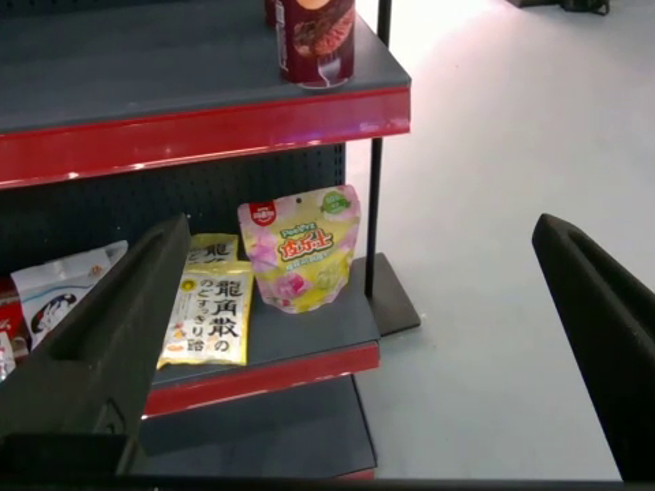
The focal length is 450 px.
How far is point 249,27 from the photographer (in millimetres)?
483

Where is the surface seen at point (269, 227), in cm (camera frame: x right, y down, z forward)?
(-8.0, -2.5, 62.4)

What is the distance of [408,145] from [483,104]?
0.51m

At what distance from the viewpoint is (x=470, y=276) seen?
142.8 centimetres

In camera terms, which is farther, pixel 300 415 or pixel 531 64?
pixel 531 64

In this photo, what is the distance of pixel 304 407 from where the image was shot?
1042mm

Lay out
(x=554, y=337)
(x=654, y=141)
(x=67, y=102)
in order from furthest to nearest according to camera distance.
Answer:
1. (x=654, y=141)
2. (x=554, y=337)
3. (x=67, y=102)

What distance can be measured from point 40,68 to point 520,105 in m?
2.12

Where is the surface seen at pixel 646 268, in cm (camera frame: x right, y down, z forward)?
(105.3, 7.5, 148.6)

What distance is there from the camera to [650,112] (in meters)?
2.12

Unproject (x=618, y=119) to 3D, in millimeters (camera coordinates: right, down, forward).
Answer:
(1347, -584, 2079)

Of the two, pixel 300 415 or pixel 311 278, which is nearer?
pixel 311 278

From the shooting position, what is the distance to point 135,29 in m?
0.50

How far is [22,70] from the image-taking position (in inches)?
16.71

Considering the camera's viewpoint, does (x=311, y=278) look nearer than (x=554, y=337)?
Yes

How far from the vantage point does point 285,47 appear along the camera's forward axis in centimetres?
35.8

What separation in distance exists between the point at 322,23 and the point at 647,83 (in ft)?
8.67

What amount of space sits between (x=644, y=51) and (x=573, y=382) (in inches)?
90.78

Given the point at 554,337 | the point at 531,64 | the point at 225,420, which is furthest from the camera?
the point at 531,64

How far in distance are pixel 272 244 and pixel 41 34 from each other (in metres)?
0.36

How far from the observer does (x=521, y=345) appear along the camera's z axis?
4.133 feet

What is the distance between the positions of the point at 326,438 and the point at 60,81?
86.5 cm

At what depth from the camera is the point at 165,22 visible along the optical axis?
0.51 meters
